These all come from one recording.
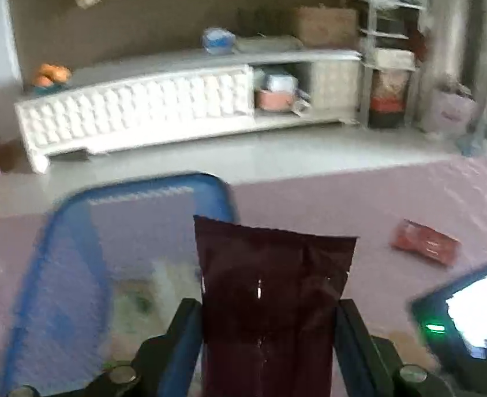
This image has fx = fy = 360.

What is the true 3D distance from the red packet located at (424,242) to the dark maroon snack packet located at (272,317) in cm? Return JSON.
{"answer_cm": 39.9}
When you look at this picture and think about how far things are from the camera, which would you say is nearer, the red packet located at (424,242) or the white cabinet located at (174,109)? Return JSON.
{"answer": "red packet"}
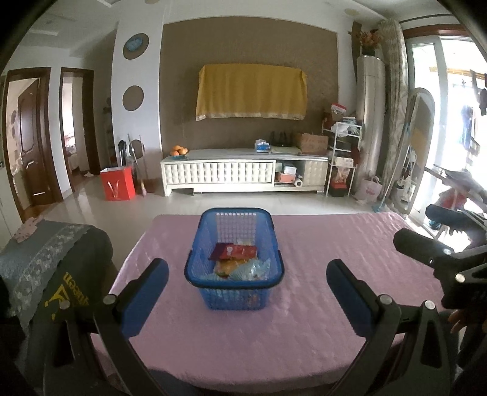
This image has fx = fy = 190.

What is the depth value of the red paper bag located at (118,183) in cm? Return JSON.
{"answer_cm": 164.5}
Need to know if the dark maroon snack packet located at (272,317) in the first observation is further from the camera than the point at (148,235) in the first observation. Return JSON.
{"answer": false}
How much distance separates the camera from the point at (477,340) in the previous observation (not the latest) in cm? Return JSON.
{"answer_cm": 16.5}
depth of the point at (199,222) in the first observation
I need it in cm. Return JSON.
{"answer_cm": 12.6}
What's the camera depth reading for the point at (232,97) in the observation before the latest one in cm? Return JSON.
{"answer_cm": 162.9}
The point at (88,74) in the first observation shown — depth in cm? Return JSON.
{"answer_cm": 153.3}
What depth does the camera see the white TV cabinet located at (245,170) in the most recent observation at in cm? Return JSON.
{"answer_cm": 178.5}
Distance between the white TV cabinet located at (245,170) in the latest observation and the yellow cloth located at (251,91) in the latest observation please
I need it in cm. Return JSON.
{"answer_cm": 83.6}
